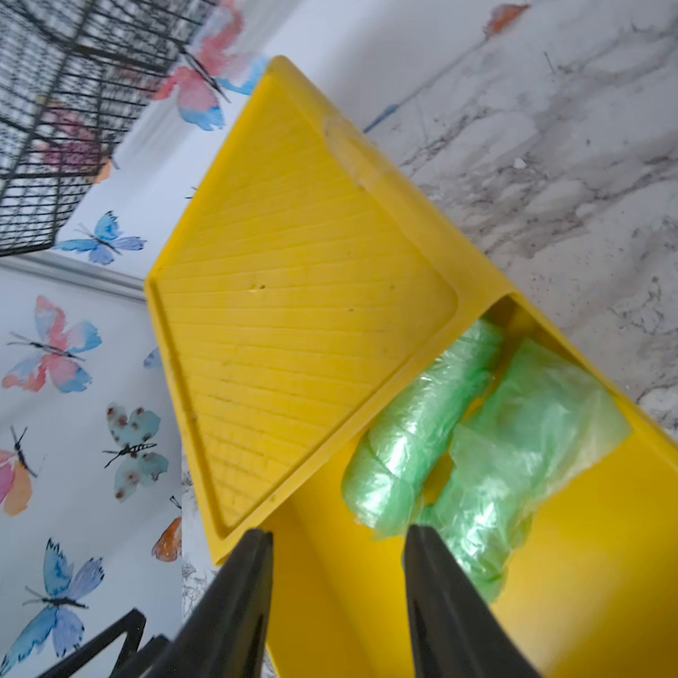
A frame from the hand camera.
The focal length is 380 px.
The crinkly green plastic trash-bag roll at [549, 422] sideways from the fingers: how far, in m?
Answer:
0.077 m to the right
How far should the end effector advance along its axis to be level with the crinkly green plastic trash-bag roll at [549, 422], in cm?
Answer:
4.5 cm
